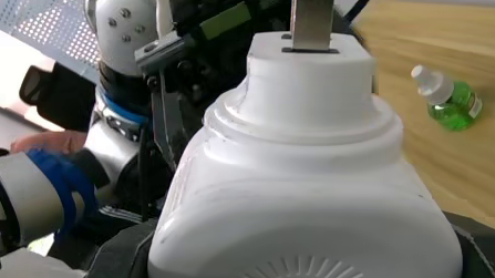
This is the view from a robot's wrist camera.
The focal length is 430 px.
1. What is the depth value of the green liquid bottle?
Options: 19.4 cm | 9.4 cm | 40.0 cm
40.0 cm
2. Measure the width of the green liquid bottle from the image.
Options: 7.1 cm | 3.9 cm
3.9 cm
